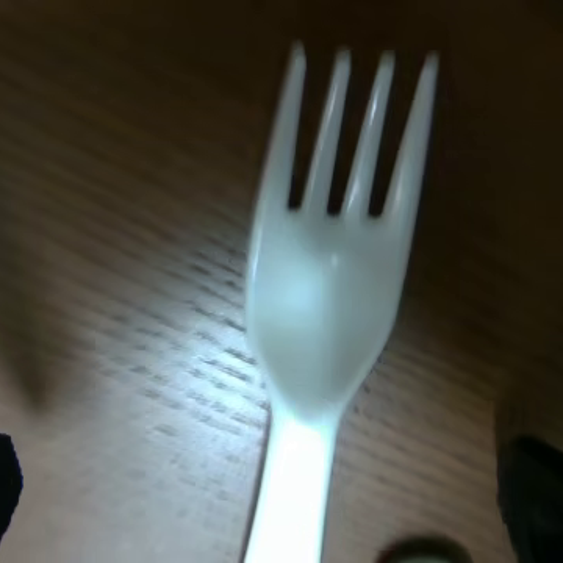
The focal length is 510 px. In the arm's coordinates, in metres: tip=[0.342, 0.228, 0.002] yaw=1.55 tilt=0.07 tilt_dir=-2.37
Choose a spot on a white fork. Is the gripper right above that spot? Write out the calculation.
White fork: pixel (332, 297)
Where the gripper would land: (248, 423)
Error right in the picture ≈ 0.014 m
Error up in the picture ≈ 0.031 m
Picture right, in the arm's axes = (cos(yaw), sin(yaw)) = (cos(1.55), sin(1.55)) = (0.021, 1.000)
Picture up, in the arm's axes = (-sin(yaw), cos(yaw)) = (-1.000, 0.021)
Move = error right · picture right + error up · picture up = 0.014 · (0.021, 1.000) + 0.031 · (-1.000, 0.021) = (-0.031, 0.015) m
New position = tip + move = (0.342, 0.228) + (-0.031, 0.015) = (0.311, 0.243) m
Length of the move = √((-0.031)² + 0.015²) = 0.034 m
Lined up (within 0.02 m)? 0.034 ≥ 0.02, so no
